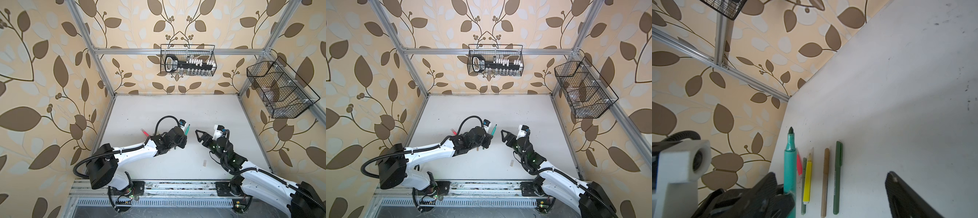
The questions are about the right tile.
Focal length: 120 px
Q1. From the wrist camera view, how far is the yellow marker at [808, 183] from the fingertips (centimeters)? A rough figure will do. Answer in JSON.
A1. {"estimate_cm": 30}

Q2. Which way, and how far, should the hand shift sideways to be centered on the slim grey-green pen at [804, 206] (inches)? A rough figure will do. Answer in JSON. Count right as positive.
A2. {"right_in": -3}

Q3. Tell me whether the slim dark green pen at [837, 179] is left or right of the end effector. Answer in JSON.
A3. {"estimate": "right"}

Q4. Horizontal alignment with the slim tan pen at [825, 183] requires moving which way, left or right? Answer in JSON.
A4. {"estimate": "left"}

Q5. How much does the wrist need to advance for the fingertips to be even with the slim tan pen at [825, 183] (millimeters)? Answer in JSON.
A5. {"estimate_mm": 133}

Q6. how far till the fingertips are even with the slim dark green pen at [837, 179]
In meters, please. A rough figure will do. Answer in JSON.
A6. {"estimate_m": 0.12}

